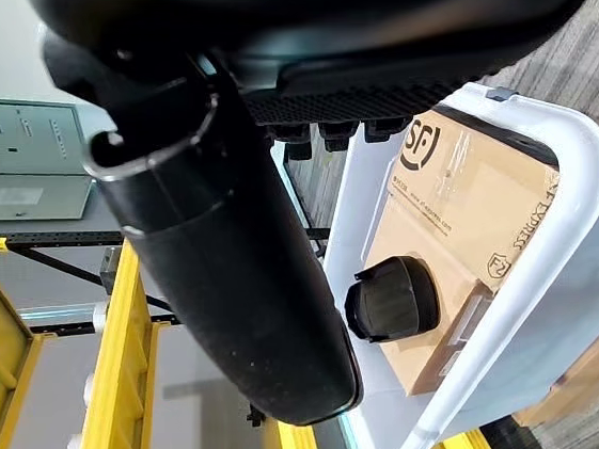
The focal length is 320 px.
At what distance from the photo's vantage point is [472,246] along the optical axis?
0.368 meters

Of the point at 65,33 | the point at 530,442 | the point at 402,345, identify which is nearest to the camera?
the point at 65,33

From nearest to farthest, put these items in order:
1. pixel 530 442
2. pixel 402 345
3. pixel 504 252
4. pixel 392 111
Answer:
pixel 392 111, pixel 504 252, pixel 402 345, pixel 530 442

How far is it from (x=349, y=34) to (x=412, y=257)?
47.7 centimetres

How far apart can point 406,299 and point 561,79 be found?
572mm

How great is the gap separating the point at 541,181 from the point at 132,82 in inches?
13.51

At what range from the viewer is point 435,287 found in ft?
1.495

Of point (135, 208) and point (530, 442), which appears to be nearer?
point (135, 208)

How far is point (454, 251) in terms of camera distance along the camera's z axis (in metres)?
0.395

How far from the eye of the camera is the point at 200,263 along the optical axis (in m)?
0.055

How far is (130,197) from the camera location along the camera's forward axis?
0.050 meters

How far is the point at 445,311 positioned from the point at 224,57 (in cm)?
46.7

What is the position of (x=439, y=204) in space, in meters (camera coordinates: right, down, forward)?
(0.183, -0.026, 0.422)

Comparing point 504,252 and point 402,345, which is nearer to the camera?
point 504,252

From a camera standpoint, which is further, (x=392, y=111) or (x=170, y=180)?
(x=392, y=111)

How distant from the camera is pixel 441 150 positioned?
1.385 ft

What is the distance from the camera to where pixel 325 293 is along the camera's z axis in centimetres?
7.1

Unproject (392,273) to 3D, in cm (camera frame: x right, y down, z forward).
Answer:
(15.0, 7.9, 51.5)

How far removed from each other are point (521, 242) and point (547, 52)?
2.012 ft

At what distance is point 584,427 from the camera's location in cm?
59.4

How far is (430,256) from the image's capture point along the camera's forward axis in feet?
1.429

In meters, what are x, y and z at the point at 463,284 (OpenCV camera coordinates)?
(0.215, 0.078, 0.415)
